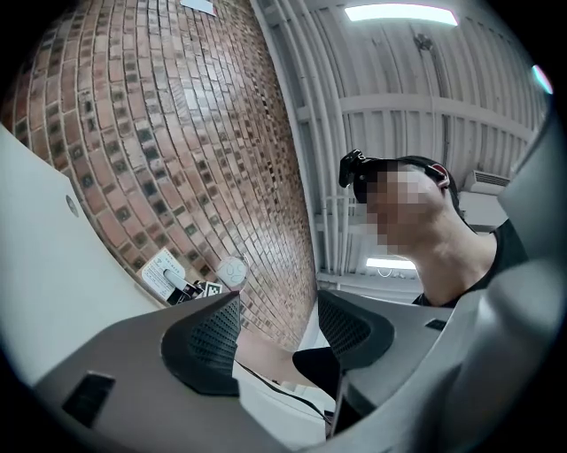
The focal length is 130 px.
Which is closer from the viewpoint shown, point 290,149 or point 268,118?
point 268,118

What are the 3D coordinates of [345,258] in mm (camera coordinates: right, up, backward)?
(1317, -675, -2451)

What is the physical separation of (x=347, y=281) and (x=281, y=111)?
2944 millimetres

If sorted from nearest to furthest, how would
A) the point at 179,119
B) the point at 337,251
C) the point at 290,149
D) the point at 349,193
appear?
the point at 179,119 → the point at 290,149 → the point at 349,193 → the point at 337,251

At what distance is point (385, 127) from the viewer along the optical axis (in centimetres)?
112.2

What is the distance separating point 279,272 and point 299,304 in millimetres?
1036

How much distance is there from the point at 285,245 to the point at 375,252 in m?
1.860

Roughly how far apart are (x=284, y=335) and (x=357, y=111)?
9.501ft

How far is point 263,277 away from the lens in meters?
0.989

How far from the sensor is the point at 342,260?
90.53 inches

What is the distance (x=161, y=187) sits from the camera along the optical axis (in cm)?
38.7

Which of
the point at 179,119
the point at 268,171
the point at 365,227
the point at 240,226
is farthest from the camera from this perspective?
the point at 365,227

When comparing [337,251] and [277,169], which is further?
[337,251]

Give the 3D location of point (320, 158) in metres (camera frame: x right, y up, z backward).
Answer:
(0.468, 0.760, -1.409)

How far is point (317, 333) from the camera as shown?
7.553 feet

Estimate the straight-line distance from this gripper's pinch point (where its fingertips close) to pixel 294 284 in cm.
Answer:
164.5

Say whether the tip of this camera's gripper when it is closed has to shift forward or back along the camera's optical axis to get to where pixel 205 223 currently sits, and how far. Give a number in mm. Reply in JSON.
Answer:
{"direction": "forward", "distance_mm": 456}

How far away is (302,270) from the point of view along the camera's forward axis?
1821 millimetres

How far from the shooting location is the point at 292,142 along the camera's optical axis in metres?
1.247

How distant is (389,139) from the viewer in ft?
3.853

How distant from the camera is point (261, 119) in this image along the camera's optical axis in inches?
31.70

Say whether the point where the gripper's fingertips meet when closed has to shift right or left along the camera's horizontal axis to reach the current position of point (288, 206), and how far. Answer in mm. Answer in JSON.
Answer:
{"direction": "right", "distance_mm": 77}

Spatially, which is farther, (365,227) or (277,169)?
(365,227)

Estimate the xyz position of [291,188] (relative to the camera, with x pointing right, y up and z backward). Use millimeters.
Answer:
(114, 356, -1291)

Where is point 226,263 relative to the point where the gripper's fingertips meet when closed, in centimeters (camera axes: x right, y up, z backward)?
(-23.6, -11.2, -43.2)

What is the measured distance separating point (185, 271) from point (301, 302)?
1.943 meters

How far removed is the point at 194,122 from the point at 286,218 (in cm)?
100.7
